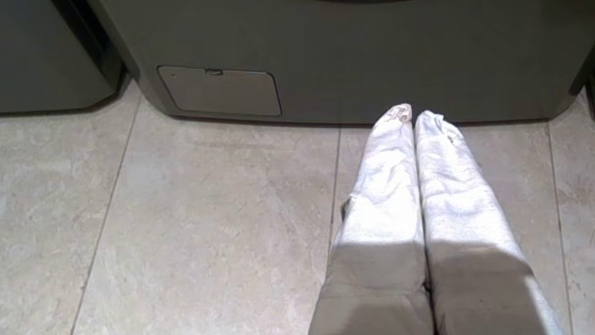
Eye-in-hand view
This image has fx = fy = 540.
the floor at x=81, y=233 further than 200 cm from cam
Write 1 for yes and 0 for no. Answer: 0
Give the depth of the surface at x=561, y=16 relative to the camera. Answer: Around 61 cm.
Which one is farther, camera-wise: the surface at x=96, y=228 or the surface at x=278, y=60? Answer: The surface at x=96, y=228, I'd say.
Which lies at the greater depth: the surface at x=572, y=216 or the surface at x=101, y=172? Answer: The surface at x=101, y=172 is the farther one.
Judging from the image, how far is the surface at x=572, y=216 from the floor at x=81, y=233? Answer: Somewhere around 72 cm.
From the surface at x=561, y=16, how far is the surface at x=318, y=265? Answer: Straight line: 46 cm.
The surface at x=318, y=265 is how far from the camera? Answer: Estimated at 77 cm.
